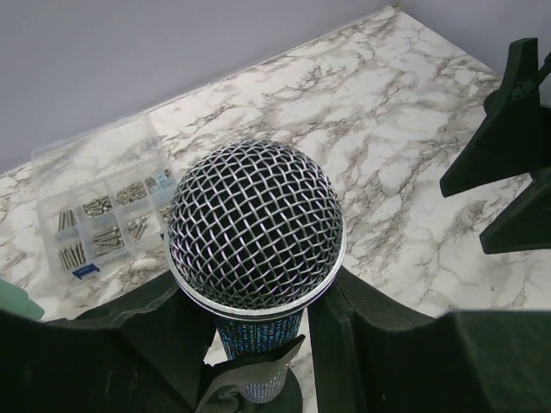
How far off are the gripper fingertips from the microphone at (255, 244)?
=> 62 millimetres.
